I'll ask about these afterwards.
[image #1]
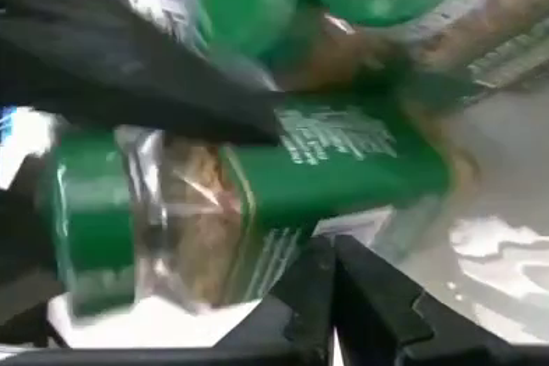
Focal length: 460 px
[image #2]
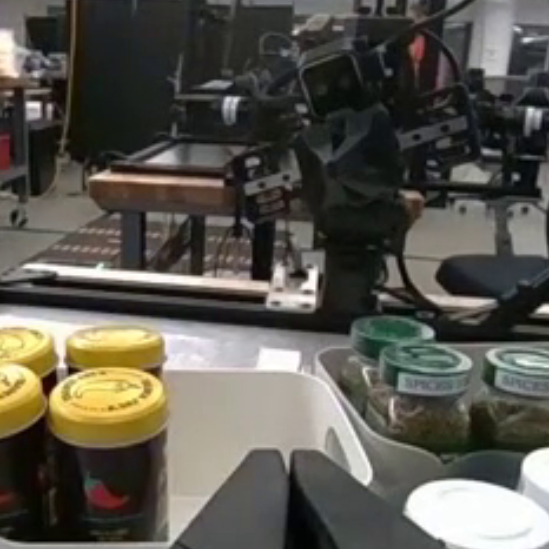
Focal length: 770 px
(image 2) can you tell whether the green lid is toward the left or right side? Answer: right
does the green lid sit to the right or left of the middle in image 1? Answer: left
